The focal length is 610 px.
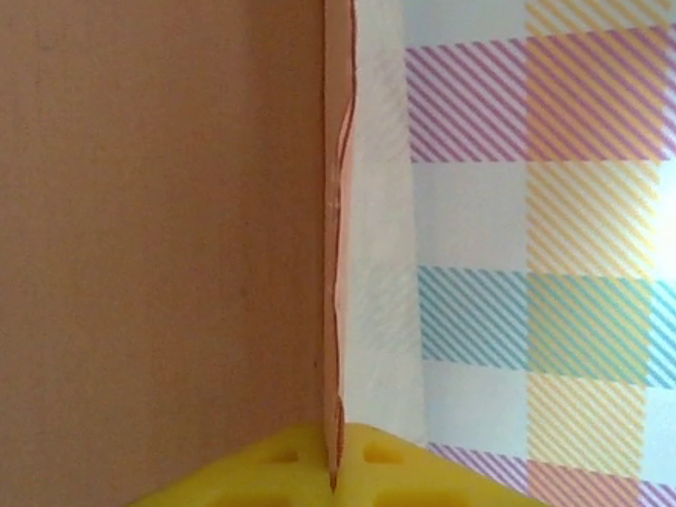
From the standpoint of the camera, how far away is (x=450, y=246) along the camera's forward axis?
1.602 ft

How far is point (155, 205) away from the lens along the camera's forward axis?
123mm

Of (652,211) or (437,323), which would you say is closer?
(652,211)

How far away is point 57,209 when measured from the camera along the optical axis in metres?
0.119

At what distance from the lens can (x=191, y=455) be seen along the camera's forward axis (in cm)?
12.8

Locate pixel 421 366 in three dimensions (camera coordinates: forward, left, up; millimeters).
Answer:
(501, -68, -92)

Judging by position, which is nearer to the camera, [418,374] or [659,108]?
[659,108]

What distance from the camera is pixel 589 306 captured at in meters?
0.463

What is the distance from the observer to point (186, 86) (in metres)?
0.122

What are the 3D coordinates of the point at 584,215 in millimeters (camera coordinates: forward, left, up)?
(440, -179, 27)

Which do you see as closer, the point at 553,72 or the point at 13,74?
the point at 13,74

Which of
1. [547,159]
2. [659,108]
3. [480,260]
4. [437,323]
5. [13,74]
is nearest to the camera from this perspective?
[13,74]

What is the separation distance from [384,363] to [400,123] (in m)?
0.167

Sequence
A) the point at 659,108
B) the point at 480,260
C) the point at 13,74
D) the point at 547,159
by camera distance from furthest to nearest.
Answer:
the point at 480,260
the point at 547,159
the point at 659,108
the point at 13,74

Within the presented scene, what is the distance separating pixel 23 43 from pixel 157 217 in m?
0.043

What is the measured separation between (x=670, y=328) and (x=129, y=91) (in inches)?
17.32

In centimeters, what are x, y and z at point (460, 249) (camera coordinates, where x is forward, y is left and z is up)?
(48.6, -9.8, 0.3)

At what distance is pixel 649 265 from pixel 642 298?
0.027m

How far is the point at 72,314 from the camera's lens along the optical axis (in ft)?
0.401

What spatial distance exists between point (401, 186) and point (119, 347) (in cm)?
32.6

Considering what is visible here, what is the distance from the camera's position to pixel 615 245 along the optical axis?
43.9 cm

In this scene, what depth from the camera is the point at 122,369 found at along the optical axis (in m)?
0.125

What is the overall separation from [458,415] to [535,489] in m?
0.092
